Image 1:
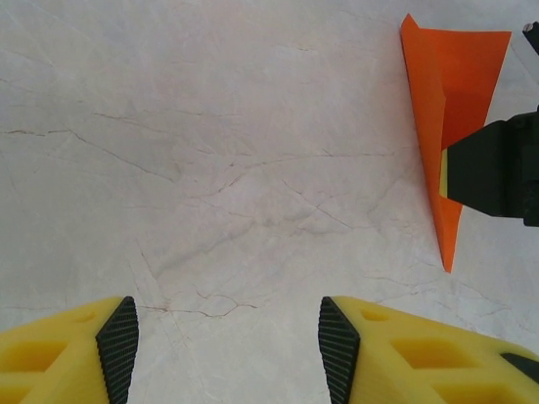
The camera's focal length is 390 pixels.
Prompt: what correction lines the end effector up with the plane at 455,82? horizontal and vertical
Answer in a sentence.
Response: In the wrist camera view, aligning the jaws with the plane at 455,82 takes a move of 189 mm right and 1 mm up.

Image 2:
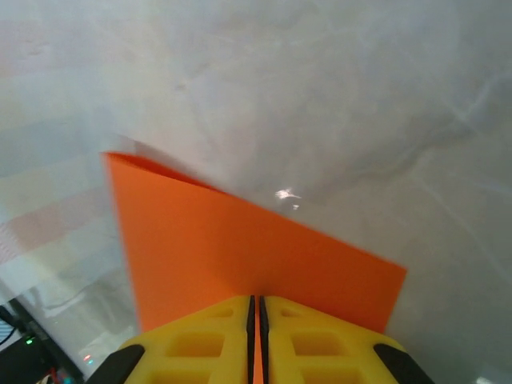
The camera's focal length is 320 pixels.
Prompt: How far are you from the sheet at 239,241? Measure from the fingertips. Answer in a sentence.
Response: The distance from the fingertips to the sheet at 239,241 is 23 mm.

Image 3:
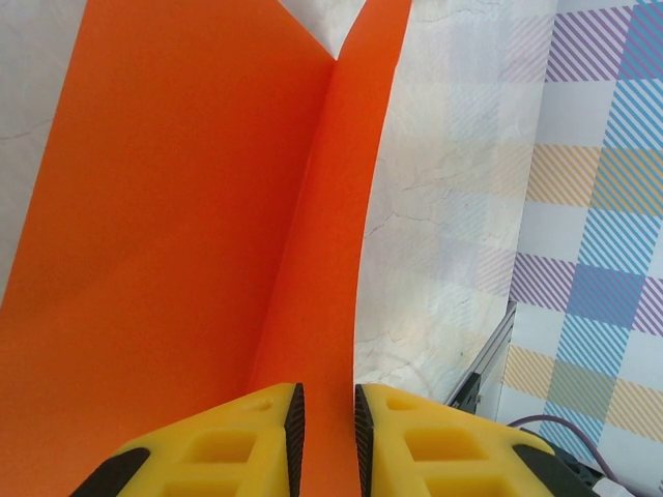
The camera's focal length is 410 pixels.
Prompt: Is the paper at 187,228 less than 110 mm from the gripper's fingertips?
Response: Yes

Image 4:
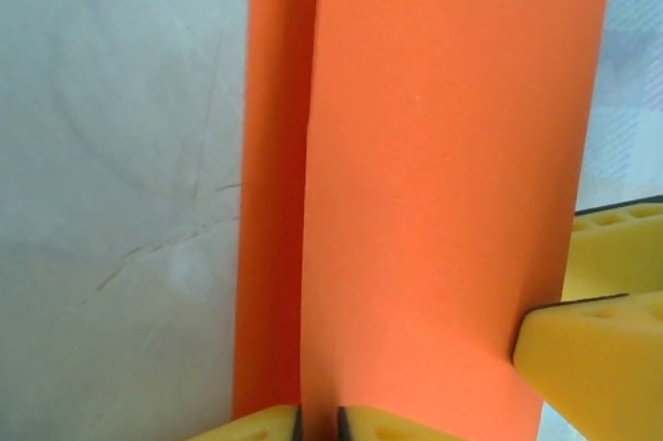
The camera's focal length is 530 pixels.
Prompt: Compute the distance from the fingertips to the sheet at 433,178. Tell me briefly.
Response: The sheet at 433,178 sits 50 mm from the gripper's fingertips.

